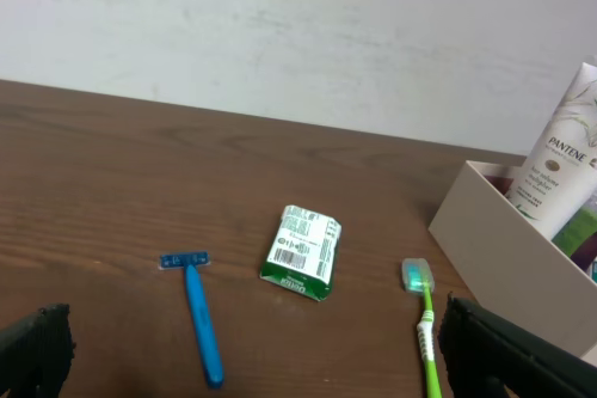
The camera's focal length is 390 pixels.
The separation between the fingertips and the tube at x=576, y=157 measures thirty-three centimetres.
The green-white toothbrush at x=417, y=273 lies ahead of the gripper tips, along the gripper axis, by twenty-one centimetres.
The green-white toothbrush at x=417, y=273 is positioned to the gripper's right.
